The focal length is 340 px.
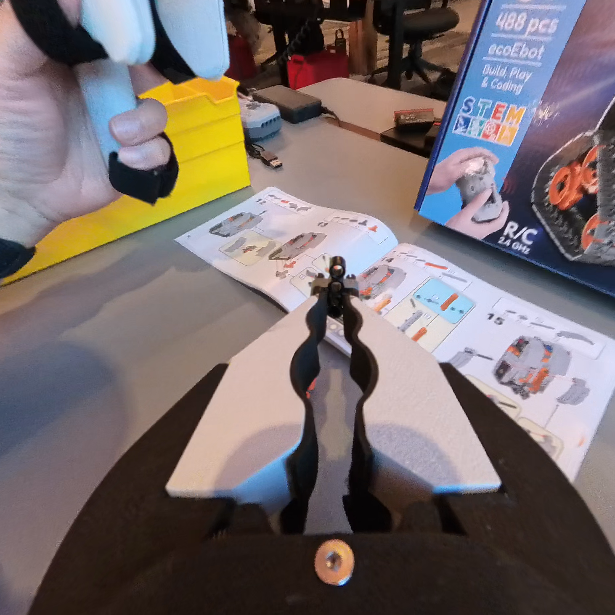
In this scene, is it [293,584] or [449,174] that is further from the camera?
[449,174]

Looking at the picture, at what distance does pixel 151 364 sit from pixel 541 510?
24.5 centimetres

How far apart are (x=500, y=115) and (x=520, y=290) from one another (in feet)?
0.414

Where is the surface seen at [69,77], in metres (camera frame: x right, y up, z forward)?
(-0.126, 0.123, 0.205)

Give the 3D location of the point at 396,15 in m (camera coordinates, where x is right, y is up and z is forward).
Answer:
(0.515, 1.619, 1.952)

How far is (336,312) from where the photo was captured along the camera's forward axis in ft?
0.492

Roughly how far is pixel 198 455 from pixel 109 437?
0.178 m

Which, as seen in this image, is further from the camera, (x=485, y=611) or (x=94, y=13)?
(x=94, y=13)

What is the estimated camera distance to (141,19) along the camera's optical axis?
0.162 m

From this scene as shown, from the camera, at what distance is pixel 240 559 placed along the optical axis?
0.050 meters

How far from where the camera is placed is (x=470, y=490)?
59mm

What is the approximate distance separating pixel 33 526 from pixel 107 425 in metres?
0.056

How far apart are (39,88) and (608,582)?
0.268 meters

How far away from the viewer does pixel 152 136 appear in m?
0.221

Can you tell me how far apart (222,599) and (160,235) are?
0.365 metres

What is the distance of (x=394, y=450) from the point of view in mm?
68

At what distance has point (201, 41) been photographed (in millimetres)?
204

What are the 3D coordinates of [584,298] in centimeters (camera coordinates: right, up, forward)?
(20.7, 0.6, 23.3)

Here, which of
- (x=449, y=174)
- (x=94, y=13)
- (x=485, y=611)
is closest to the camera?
(x=485, y=611)

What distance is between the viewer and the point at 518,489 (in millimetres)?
58

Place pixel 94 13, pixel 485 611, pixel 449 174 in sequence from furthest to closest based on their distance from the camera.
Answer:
pixel 449 174 → pixel 94 13 → pixel 485 611

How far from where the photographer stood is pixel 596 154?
0.646 feet

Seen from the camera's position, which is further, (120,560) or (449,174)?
(449,174)
